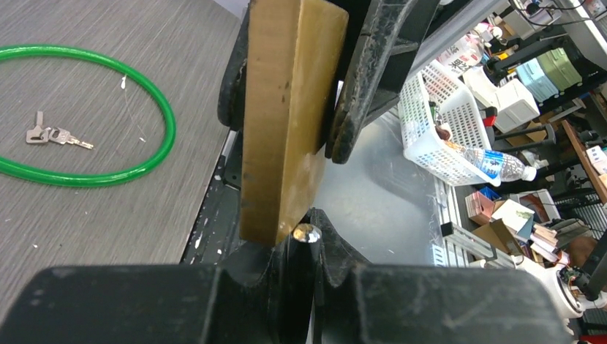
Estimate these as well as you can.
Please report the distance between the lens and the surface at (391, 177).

approx. 67.6 centimeters

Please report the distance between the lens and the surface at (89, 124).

approx. 36.3 centimeters

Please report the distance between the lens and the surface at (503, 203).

approx. 229.0 centimeters

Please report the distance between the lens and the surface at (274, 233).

approx. 8.9 centimeters

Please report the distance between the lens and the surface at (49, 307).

approx. 3.1 centimeters

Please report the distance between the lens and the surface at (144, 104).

approx. 41.6 centimeters

